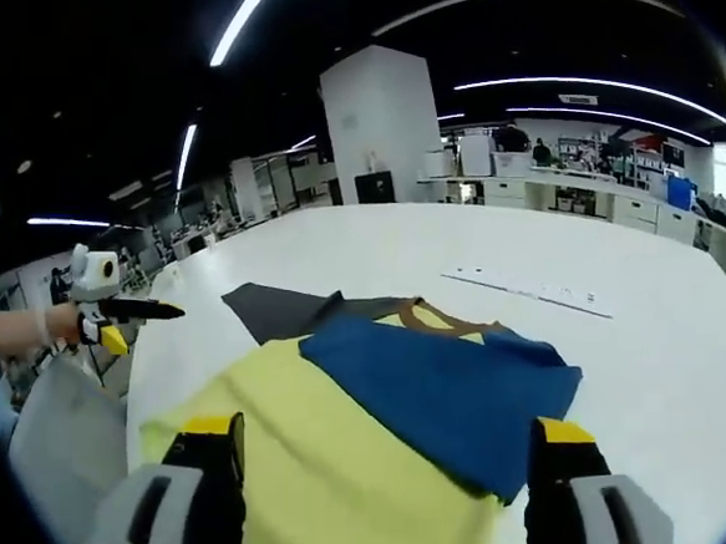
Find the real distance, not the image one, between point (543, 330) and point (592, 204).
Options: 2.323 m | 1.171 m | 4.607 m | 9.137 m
4.607 m
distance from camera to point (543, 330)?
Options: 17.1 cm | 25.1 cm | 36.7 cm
25.1 cm
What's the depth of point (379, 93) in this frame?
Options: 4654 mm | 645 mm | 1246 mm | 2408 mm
2408 mm
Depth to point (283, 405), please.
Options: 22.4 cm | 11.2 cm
22.4 cm
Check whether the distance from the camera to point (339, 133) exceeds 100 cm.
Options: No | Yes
Yes
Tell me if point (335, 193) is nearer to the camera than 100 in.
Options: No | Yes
No
